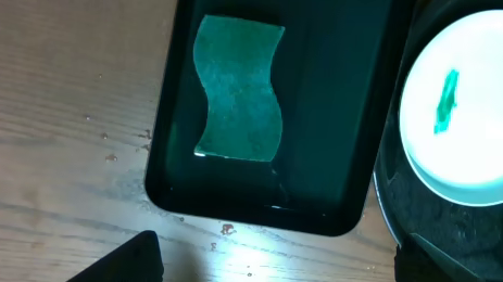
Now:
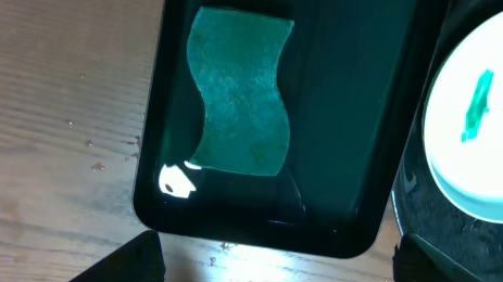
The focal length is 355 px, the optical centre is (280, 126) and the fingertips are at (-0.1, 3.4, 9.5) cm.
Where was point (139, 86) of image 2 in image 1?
[150, 85]
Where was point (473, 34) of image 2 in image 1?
[437, 37]
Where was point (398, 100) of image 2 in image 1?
[376, 96]
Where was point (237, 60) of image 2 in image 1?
[236, 59]
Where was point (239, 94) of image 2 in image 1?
[238, 89]
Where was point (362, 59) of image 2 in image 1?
[343, 60]
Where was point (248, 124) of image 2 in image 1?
[246, 115]
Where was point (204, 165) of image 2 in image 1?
[207, 152]
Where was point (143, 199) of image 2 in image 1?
[154, 183]
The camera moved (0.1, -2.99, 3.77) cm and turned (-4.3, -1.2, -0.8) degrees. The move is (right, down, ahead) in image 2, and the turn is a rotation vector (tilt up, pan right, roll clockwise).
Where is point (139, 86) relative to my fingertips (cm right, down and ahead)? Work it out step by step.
Match in image 1: (150, 85)
Lens distortion: small
With the camera's turn undone = (150, 85) rotated by (4.3, 1.2, 0.8) degrees = (158, 56)
Shift in y = 56 - 86 = -30 px
Pixels from centre = 56 - 126 = -70 px
Depth = (focal length * move down - pixels from centre * move ahead) / shift = (355 * (-2.99) - (-70) * 3.77) / (-30) = (-1061.45 - (-263.9)) / (-30) = -797.55 / (-30) = 26.6 cm
Right of the camera = (x - centre x) * depth / focal length = (139 - 280) * 26.6 / 355 = -10.6 cm
Down from the camera = (y - centre y) * depth / focal length = (86 - 126) * 26.6 / 355 = -3.0 cm
From the fingertips = (right, down, depth) - fingertips = (-10.6, -3.0, 26.6) - (-0.1, 3.4, 9.5) = (-10.5, -6.4, 17.1) cm
Is that point where the fingertips would close? no
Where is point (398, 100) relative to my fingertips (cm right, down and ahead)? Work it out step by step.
Match in image 1: (376, 96)
Lens distortion: small
With the camera's turn undone = (376, 96) rotated by (4.3, 1.2, 0.8) degrees = (386, 70)
Shift in y = 70 - 100 = -30 px
Pixels from centre = 70 - 126 = -56 px
Depth = (focal length * move down - pixels from centre * move ahead) / shift = (355 * (-2.99) - (-56) * 3.77) / (-30) = (-1061.45 - (-211.12)) / (-30) = -850.33 / (-30) = 28.3 cm
Right of the camera = (x - centre x) * depth / focal length = (398 - 280) * 28.3 / 355 = 9.4 cm
Down from the camera = (y - centre y) * depth / focal length = (100 - 126) * 28.3 / 355 = -2.1 cm
From the fingertips = (right, down, depth) - fingertips = (9.4, -2.1, 28.3) - (-0.1, 3.4, 9.5) = (9.5, -5.5, 18.8) cm
Is that point where the fingertips would close? no
